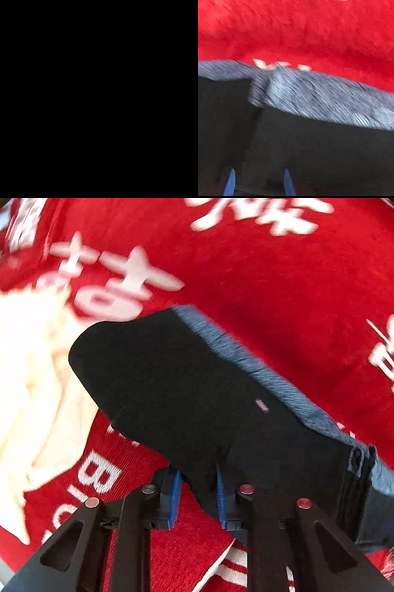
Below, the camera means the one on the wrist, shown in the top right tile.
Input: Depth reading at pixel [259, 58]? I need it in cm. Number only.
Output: 28.2
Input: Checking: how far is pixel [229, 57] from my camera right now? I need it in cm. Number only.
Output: 28.3
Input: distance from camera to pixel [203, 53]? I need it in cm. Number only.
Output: 27.8
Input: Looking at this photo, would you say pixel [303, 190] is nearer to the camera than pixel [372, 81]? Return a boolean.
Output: True
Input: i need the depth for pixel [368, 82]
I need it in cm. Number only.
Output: 28.7
